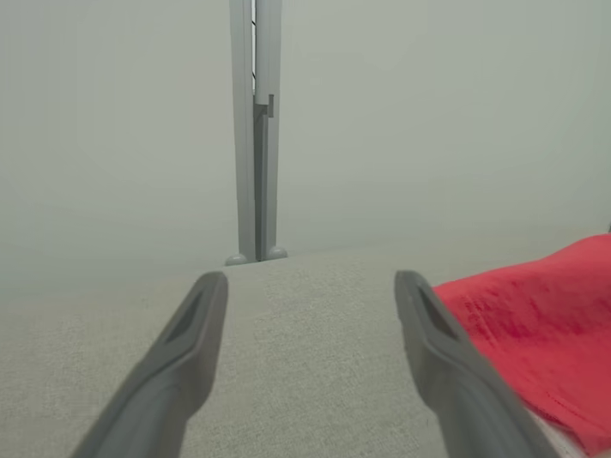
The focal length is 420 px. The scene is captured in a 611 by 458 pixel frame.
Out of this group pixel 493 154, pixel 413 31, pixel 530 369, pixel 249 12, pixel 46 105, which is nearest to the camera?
pixel 530 369

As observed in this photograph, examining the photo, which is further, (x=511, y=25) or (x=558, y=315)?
(x=511, y=25)

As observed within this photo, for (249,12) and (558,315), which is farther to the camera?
(249,12)

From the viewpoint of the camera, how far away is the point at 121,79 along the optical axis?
567mm

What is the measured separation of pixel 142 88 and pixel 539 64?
711 millimetres

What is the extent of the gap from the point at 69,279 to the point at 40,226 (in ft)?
0.288

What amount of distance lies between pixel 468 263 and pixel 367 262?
3.99 inches

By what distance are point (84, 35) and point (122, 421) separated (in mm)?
596

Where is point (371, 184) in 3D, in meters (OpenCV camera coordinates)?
(0.119, -0.079, 0.770)

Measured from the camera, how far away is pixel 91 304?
34.8 cm

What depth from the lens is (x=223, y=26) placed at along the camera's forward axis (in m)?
0.590

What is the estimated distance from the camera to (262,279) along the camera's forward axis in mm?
388

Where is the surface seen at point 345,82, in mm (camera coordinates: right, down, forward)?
(63, -232, 684)

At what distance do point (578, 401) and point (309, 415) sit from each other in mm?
157

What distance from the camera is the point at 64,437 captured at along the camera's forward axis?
0.212m

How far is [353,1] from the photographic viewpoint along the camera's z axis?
64.1 cm

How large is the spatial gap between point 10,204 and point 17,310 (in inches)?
11.70

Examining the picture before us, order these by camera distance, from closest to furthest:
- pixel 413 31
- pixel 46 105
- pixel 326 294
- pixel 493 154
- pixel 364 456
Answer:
pixel 364 456 < pixel 326 294 < pixel 46 105 < pixel 413 31 < pixel 493 154

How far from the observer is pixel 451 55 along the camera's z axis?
2.392ft

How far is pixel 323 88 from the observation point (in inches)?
26.57

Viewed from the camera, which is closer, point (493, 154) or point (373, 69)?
point (373, 69)

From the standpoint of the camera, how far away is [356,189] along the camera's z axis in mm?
764

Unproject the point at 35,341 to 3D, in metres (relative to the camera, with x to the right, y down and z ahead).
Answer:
(-0.189, 0.079, 0.293)
